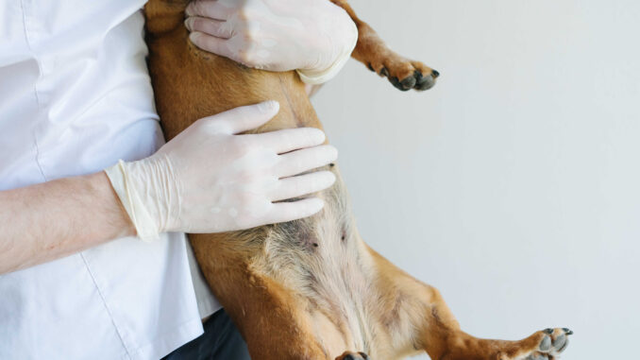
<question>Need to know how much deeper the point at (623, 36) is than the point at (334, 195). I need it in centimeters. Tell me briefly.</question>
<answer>20.5 cm farther.</answer>
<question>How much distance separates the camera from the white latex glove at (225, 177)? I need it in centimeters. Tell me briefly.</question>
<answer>Roughly 83.4 cm from the viewpoint.</answer>
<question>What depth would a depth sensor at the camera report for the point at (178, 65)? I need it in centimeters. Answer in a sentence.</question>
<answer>It's 95.6 cm away.</answer>
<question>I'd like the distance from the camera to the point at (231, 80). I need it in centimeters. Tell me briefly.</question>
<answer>94.0 cm from the camera.</answer>
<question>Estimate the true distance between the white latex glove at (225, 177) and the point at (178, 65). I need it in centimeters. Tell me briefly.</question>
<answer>About 19.8 cm, straight-line.</answer>
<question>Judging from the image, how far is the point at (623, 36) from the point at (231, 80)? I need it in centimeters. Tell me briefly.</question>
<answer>About 62.8 cm.</answer>
